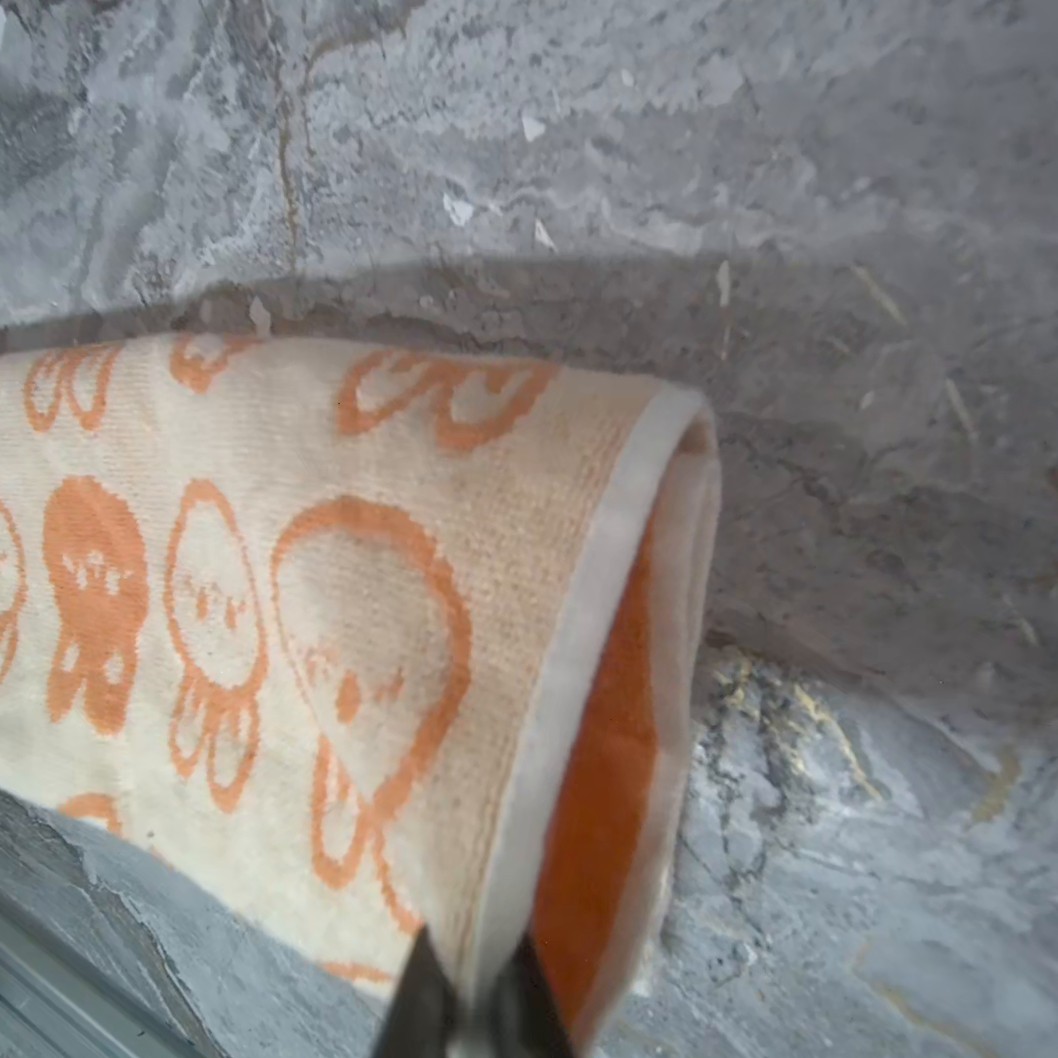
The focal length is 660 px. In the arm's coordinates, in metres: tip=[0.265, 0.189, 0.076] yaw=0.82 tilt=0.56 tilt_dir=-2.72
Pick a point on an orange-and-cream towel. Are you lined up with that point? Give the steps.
Orange-and-cream towel: at (295, 613)
Spot straight below the gripper: (603, 756)
Gap right in the image ≈ -0.045 m
Gap up in the image ≈ 0.037 m
Image right, in the arm's axes = (cos(yaw), sin(yaw)) = (cos(0.82), sin(0.82)) = (0.682, 0.731)
Image up, in the arm's axes = (-sin(yaw), cos(yaw)) = (-0.731, 0.682)
Move = gap right * image right + gap up * image up = -0.045 * (0.682, 0.731) + 0.037 * (-0.731, 0.682) = (-0.058, -0.008) m
Target = tip + move = (0.265, 0.189) + (-0.058, -0.008) = (0.207, 0.181) m
Length of the move = sqrt((-0.058)^2 + (-0.008)^2) = 0.059 m
Lined up (within 0.02 m)? 0.059 >= 0.02, so no
